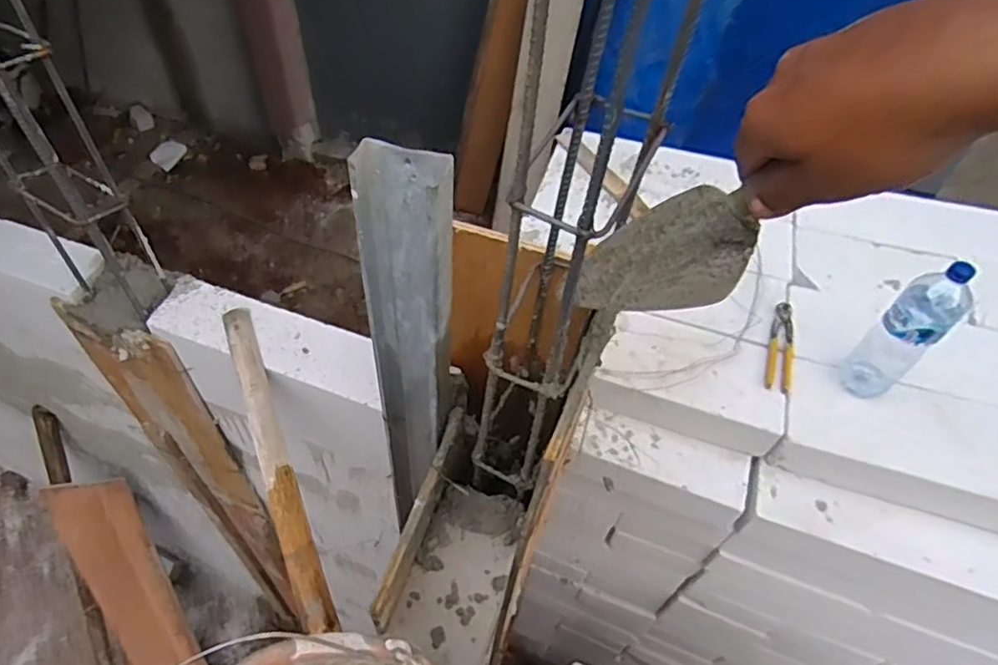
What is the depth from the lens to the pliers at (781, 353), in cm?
120.8
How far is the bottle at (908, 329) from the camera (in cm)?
103.9
